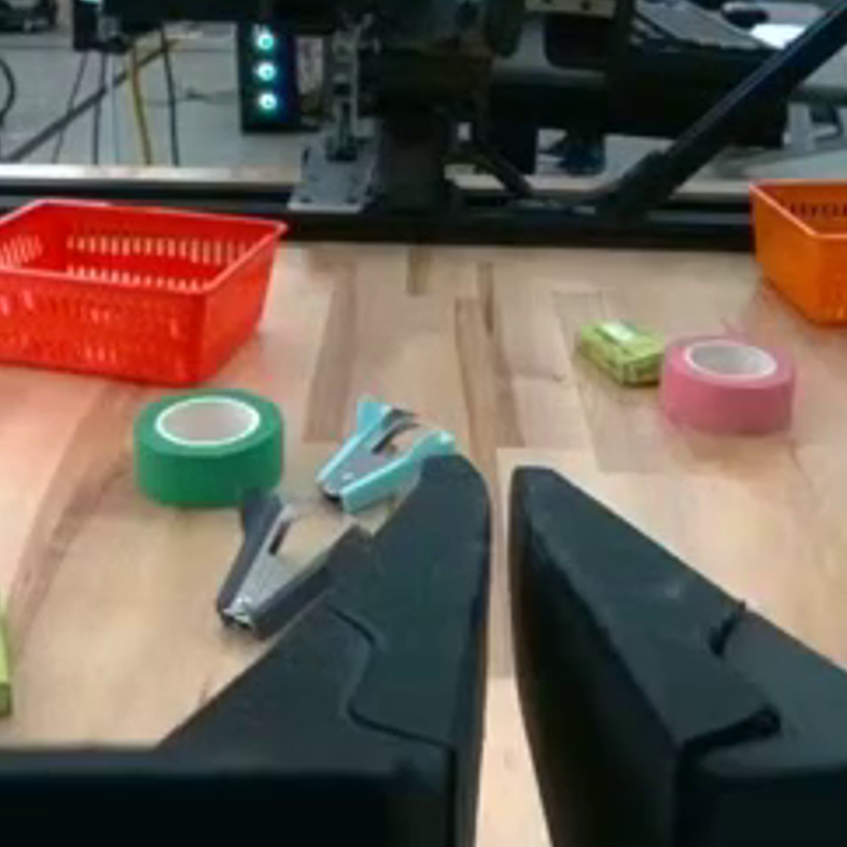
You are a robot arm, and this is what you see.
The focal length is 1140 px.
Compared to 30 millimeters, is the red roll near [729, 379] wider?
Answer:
yes
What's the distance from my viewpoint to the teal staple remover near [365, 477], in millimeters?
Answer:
451 millimeters
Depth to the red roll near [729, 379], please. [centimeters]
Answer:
51.2 centimeters
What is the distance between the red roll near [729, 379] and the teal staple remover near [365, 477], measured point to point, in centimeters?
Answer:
17.7 centimeters
